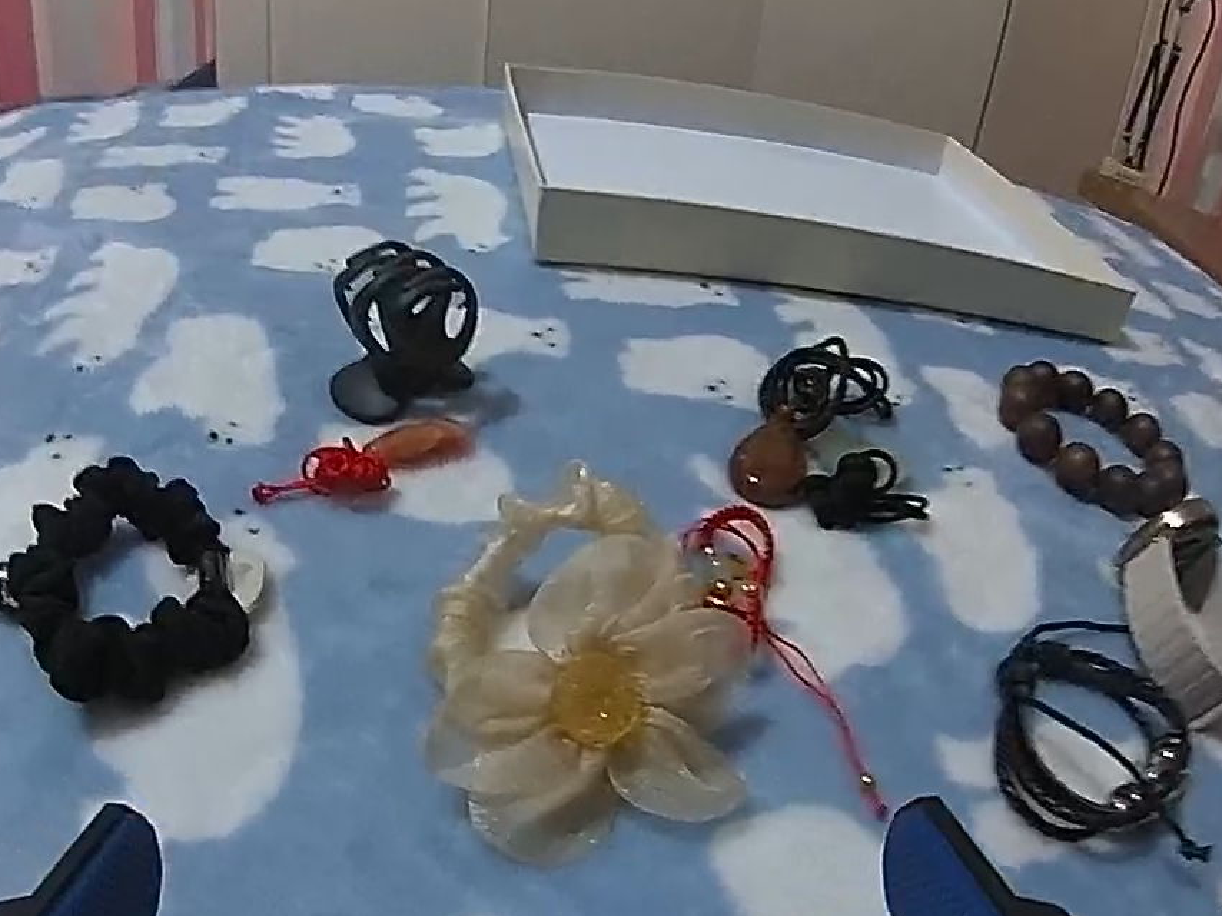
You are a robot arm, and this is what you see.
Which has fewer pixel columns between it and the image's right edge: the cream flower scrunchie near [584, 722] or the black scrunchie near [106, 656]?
the cream flower scrunchie
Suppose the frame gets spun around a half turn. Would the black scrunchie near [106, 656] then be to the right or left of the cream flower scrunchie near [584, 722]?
right
